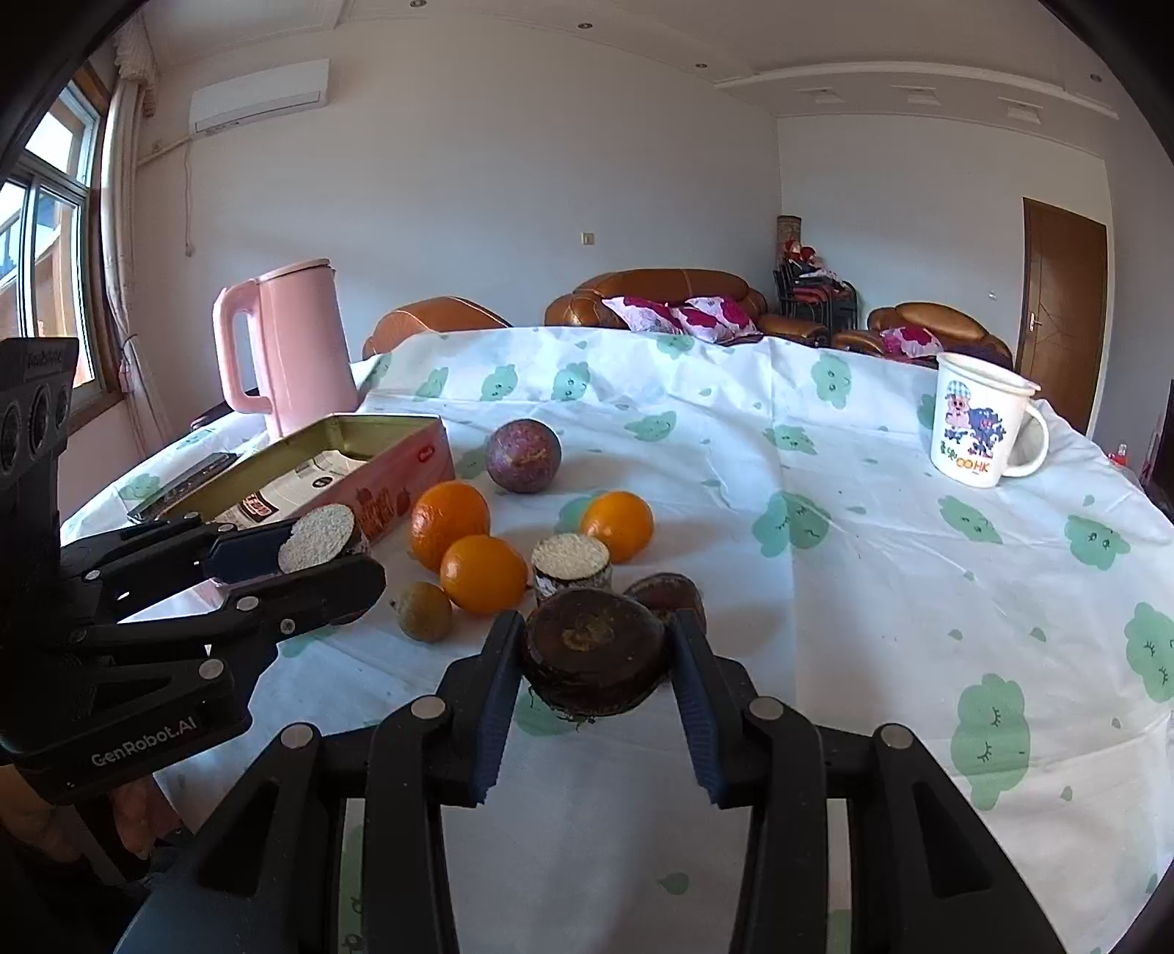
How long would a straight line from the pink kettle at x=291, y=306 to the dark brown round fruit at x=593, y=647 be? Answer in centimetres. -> 55.2 centimeters
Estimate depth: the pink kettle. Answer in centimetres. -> 41.5 centimeters
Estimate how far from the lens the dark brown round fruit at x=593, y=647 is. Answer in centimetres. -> 10.2 centimeters
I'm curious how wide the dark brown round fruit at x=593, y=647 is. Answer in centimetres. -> 3.5 centimeters
